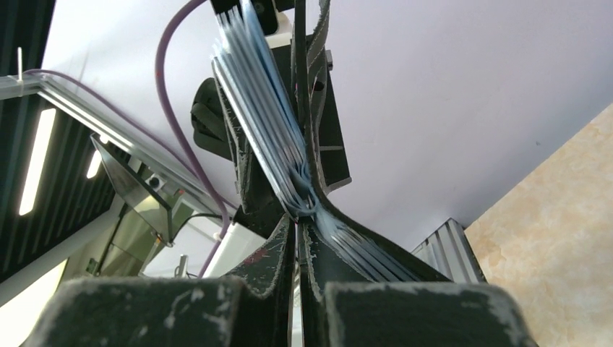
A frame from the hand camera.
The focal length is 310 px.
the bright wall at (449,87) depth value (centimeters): 55.6
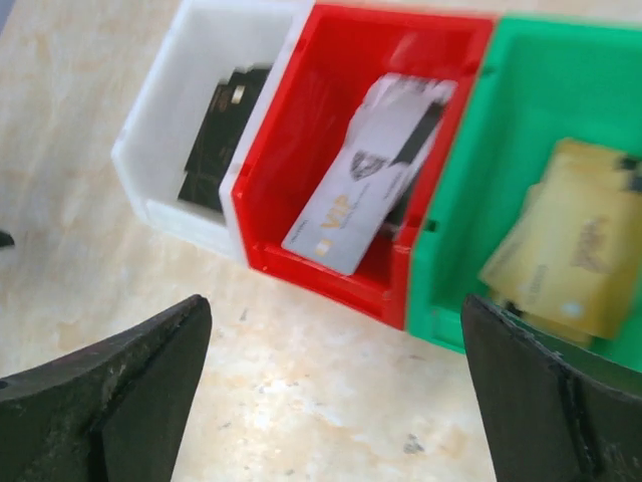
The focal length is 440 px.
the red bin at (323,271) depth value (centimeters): 26.7
